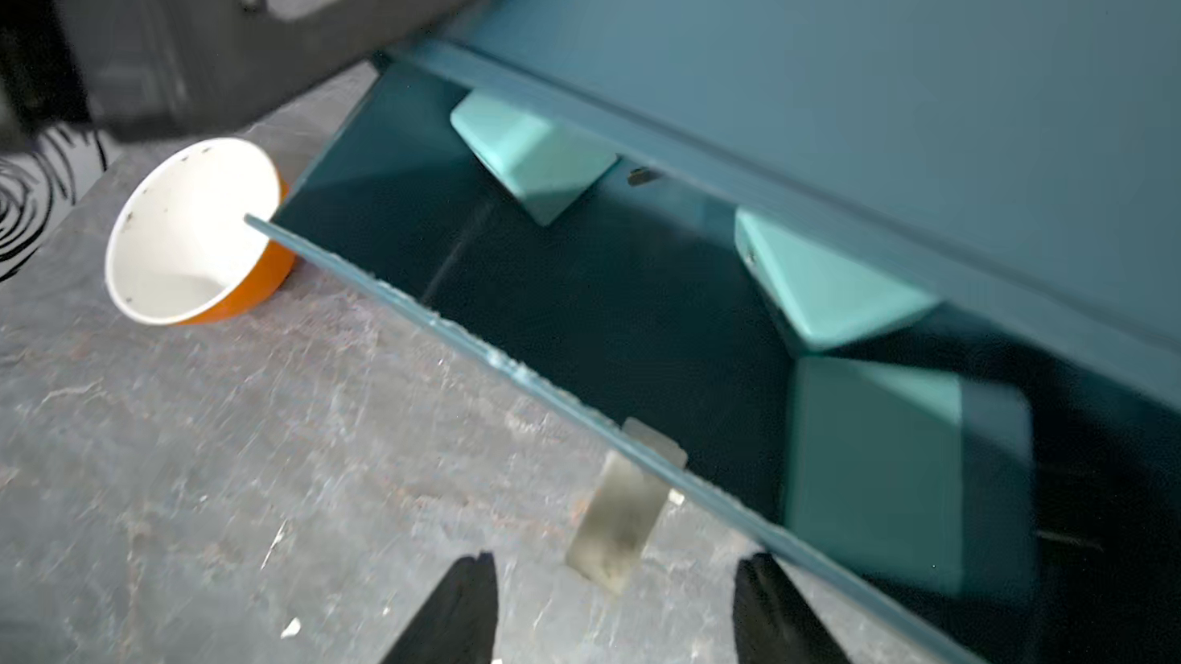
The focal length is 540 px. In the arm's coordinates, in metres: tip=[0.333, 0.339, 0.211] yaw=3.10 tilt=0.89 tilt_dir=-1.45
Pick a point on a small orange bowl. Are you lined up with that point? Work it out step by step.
Small orange bowl: pixel (192, 266)
Going straight down, the gripper lands at: (690, 546)
Error right in the image ≈ -0.330 m
Error up in the image ≈ 0.155 m
Image right, in the arm's axes = (cos(yaw), sin(yaw)) = (cos(3.10), sin(3.10)) = (-0.999, 0.042)
Image up, in the arm's axes = (-sin(yaw), cos(yaw)) = (-0.042, -0.999)
Move = error right × image right + error up × image up = -0.330 × (-0.999, 0.042) + 0.155 × (-0.042, -0.999) = (0.323, -0.169) m
New position = tip + move = (0.333, 0.339) + (0.323, -0.169) = (0.656, 0.170) m
Length of the move = √(0.323² + (-0.169)²) = 0.365 m
Lined up (within 0.02 m)? 0.365 ≥ 0.02, so no
